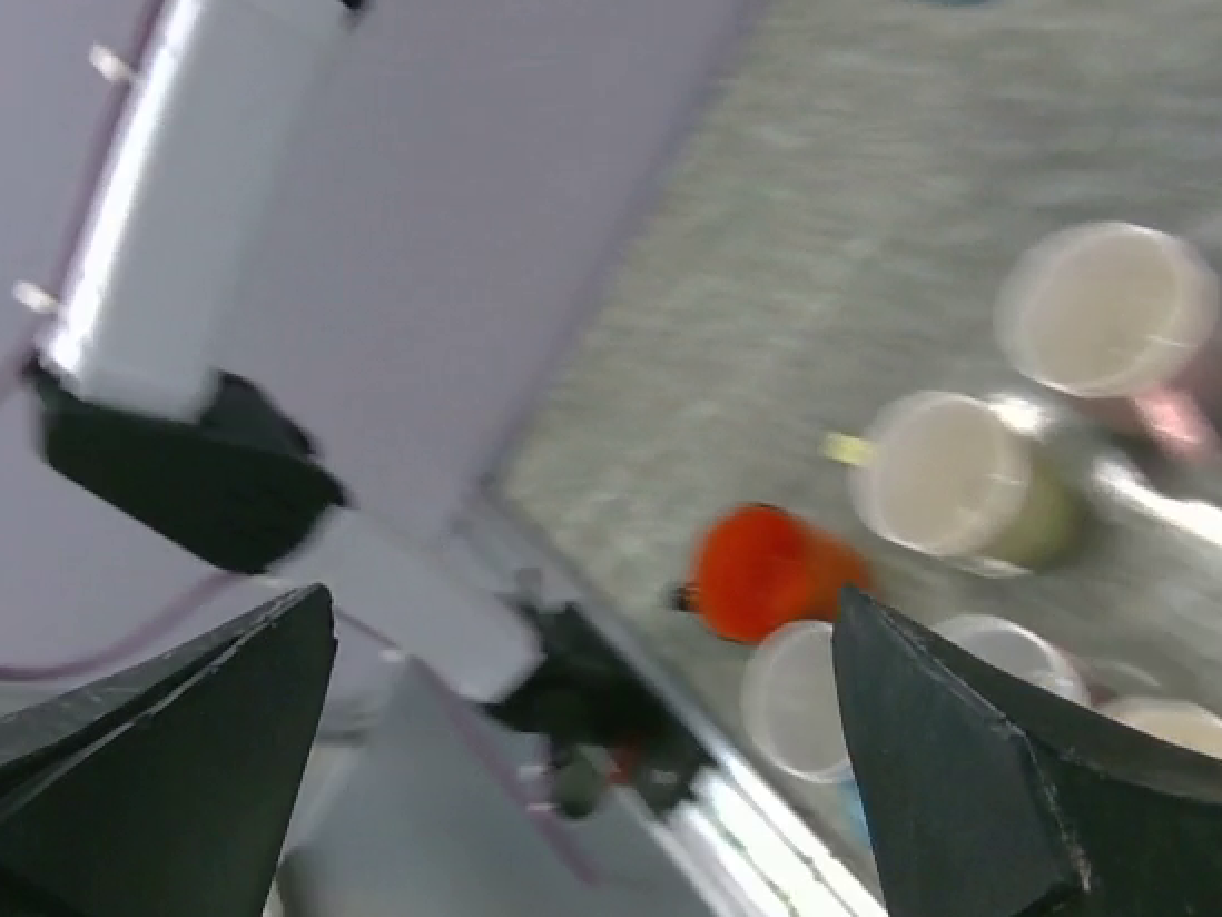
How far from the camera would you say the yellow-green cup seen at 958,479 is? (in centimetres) 46.9 centimetres or so.
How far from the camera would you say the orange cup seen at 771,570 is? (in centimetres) 57.3 centimetres or so.
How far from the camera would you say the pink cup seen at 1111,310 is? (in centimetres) 45.3 centimetres or so.
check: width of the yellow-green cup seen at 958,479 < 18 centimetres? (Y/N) Y
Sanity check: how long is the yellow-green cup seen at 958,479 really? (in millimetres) I'd say 129 millimetres.
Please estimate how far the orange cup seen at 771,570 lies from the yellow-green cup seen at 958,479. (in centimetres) Roughly 14.4 centimetres in a straight line.
